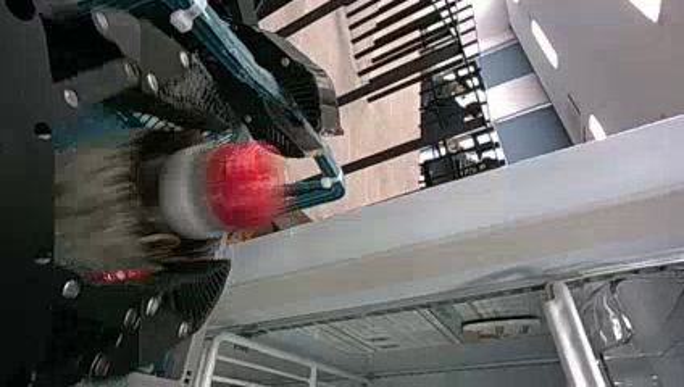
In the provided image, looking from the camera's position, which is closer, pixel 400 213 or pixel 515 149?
pixel 400 213

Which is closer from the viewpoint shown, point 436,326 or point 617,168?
point 617,168

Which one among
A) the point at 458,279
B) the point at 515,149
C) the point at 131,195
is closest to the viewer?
the point at 131,195

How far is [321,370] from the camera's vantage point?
17.40 inches

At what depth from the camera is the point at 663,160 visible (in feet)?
0.569

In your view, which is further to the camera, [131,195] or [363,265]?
[363,265]

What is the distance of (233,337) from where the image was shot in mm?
329

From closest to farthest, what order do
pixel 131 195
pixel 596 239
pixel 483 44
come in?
pixel 131 195
pixel 596 239
pixel 483 44

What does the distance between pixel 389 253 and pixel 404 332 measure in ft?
0.551

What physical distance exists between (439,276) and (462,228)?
54 millimetres

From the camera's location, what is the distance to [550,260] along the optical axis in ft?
0.734

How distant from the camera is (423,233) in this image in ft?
0.722

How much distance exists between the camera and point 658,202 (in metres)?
0.177

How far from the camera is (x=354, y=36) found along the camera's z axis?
248.3 centimetres

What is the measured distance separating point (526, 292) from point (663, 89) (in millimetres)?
3827

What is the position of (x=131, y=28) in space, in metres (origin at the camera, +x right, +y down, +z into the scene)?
(-0.067, -0.051, 0.107)

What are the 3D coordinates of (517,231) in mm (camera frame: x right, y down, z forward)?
(98, 23, 202)

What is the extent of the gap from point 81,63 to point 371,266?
0.192 metres

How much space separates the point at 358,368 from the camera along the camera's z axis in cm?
50.5

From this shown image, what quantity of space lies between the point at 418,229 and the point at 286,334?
0.728ft

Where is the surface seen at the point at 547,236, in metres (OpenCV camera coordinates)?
(0.117, 0.026, 0.203)

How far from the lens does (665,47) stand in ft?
9.034

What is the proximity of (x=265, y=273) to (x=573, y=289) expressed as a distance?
0.216m
